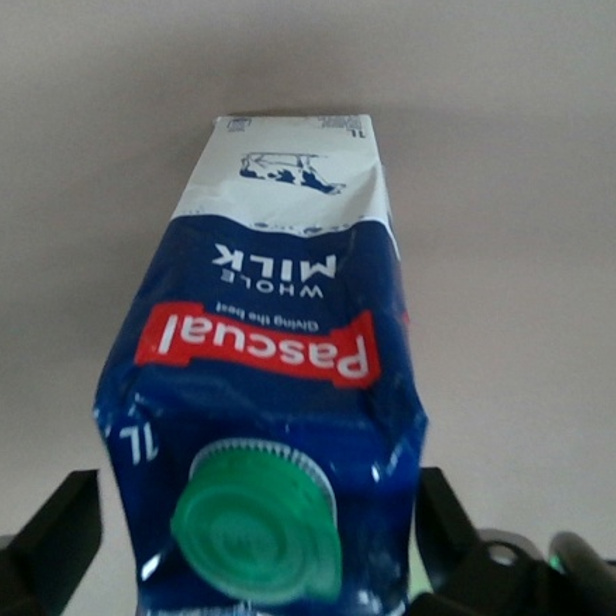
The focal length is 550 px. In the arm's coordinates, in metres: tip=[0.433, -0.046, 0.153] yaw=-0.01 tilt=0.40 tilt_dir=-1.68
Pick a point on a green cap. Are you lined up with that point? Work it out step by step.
Green cap: pixel (256, 526)
Spot straight below the gripper: (282, 244)
Offset right in the picture ≈ 0.006 m (measured parallel to the ground, though from here the point appears left of the landing spot)
Offset up in the picture ≈ 0.040 m (measured parallel to the ground, though from here the point appears below the landing spot)
Picture right, in the arm's axes = (cos(yaw), sin(yaw)) = (cos(-0.01), sin(-0.01)) = (1.000, -0.010)
Picture up, in the arm's axes = (-sin(yaw), cos(yaw)) = (0.010, 1.000)
Move = offset right × picture right + offset up × picture up = 0.006 × (1.000, -0.010) + 0.040 × (0.010, 1.000) = (0.006, 0.040) m
New position = tip + move = (0.433, -0.046) + (0.006, 0.040) = (0.439, -0.006) m
Distance to move = √(0.006² + 0.040²) = 0.040 m
Lined up (within 0.02 m)? 0.040 ≥ 0.02, so no
